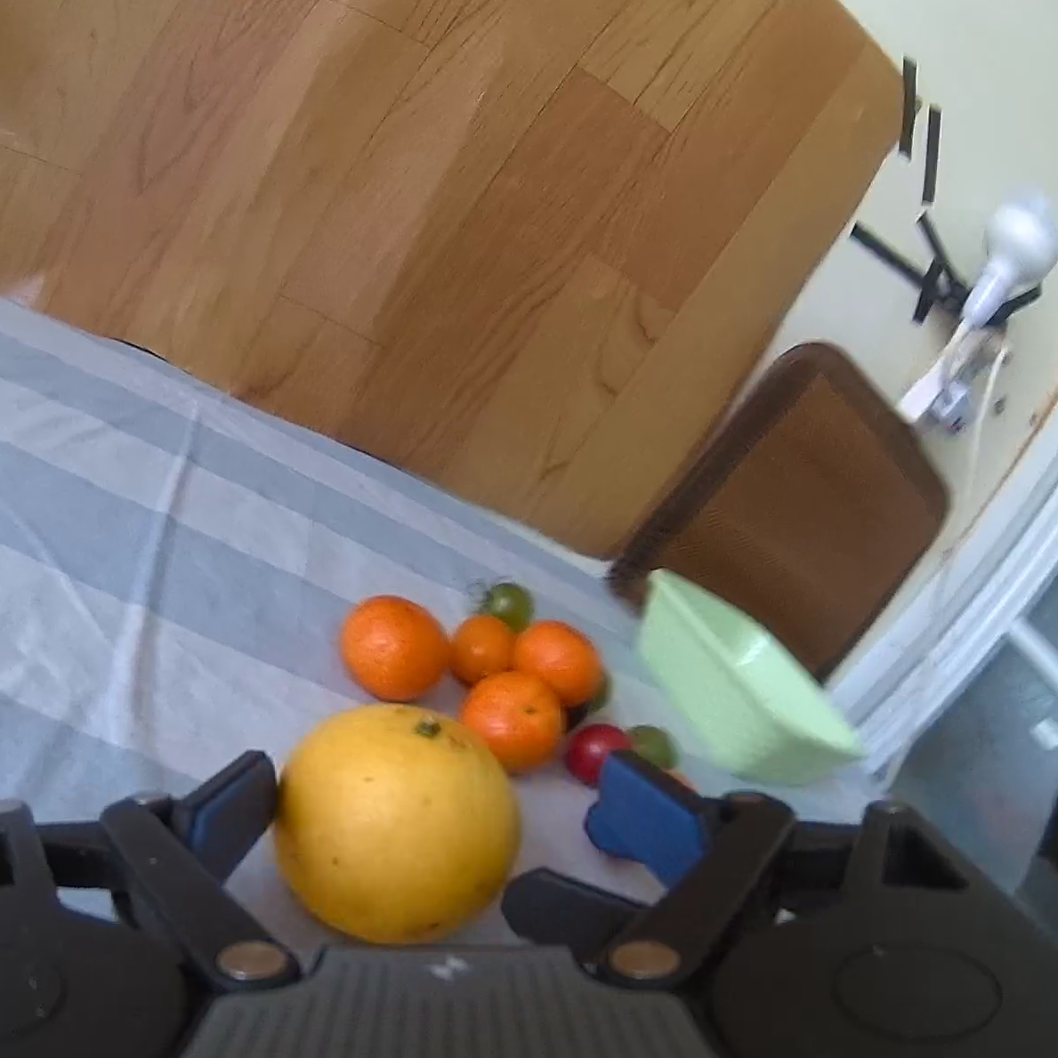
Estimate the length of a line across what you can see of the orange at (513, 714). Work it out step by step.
True span ≈ 4.0 cm
Edges: (482, 681), (553, 757)
Span in pixels = √((553 − 482)² + (757 − 681)²) = 104 px
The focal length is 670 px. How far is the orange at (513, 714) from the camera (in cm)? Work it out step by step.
Distance from the camera = focal length × true span / span in pixels = 670 × 4.0 / 104 = 25.8 cm
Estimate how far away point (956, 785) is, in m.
0.595
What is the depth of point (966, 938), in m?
0.049
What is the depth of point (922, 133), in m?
0.372
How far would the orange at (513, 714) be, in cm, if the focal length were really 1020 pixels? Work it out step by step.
Distance from the camera = focal length × true span / span in pixels = 1020 × 4.0 / 104 = 39.2 cm
